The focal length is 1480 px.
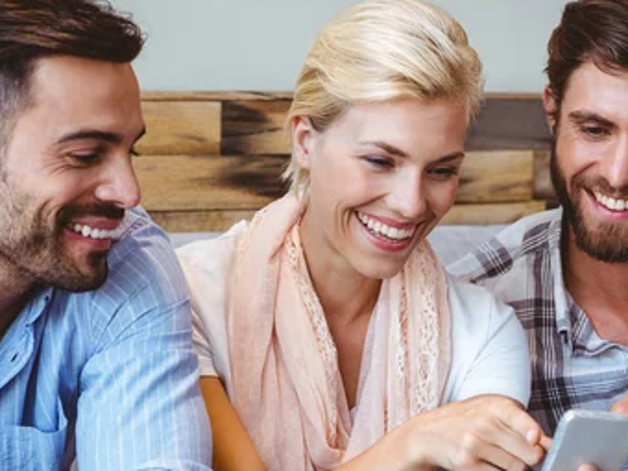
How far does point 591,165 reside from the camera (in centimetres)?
213

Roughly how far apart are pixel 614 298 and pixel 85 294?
86 centimetres

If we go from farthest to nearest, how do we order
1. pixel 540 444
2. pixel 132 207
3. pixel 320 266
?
pixel 320 266
pixel 132 207
pixel 540 444

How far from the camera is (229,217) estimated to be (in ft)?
8.50

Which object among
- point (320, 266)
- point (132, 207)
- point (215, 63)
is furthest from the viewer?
point (215, 63)

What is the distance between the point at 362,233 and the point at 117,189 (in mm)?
381

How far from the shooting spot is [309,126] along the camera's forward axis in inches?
79.2

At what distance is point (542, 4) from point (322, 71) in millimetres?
992

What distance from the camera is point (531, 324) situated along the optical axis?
2.20 m

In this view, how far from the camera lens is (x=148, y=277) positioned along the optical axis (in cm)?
178

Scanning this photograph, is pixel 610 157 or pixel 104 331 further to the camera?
pixel 610 157

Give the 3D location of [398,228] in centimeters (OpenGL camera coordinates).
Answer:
(11, 1, -193)

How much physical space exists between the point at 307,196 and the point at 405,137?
261 mm

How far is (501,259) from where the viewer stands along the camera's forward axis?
229 centimetres

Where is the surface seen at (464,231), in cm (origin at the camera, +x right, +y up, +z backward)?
(26, 1, -252)

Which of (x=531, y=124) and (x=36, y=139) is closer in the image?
(x=36, y=139)

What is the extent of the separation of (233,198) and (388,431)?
29.8 inches

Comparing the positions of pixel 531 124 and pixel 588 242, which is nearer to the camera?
pixel 588 242

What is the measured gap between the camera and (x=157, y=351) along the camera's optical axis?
1731mm

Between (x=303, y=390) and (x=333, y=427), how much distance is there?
0.21ft

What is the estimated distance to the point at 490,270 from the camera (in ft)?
7.52

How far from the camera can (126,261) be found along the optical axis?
5.89 feet

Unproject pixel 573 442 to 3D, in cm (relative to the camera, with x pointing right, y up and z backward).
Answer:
(24, -19, -134)
